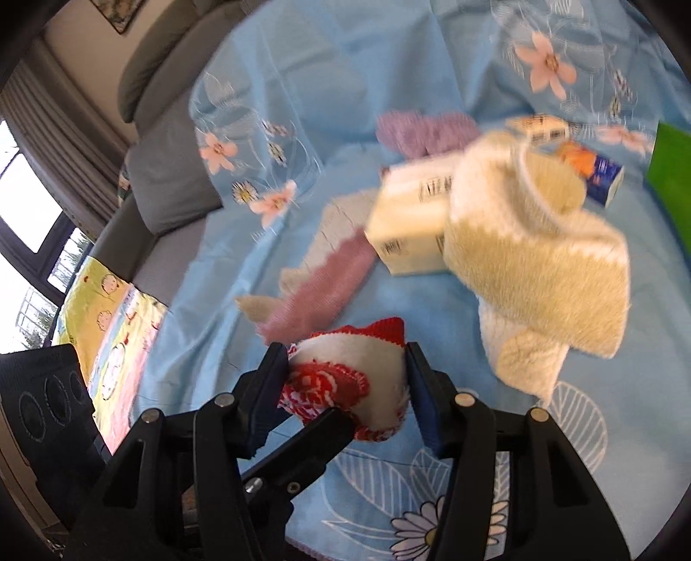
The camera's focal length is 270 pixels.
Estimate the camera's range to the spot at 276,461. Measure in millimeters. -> 74
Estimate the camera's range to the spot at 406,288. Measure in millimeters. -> 210
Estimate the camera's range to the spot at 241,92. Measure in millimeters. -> 366
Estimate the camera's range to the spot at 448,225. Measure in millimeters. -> 141
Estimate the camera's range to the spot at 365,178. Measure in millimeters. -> 333
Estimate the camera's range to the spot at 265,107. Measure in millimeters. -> 371
